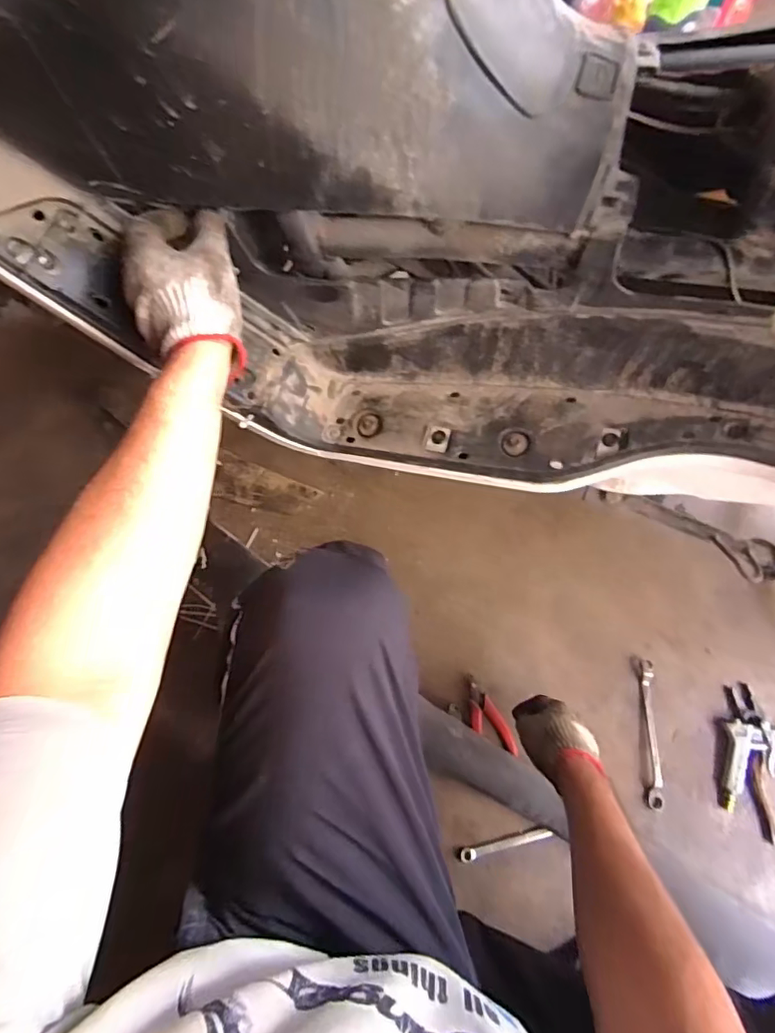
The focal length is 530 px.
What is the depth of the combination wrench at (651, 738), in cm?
73.4
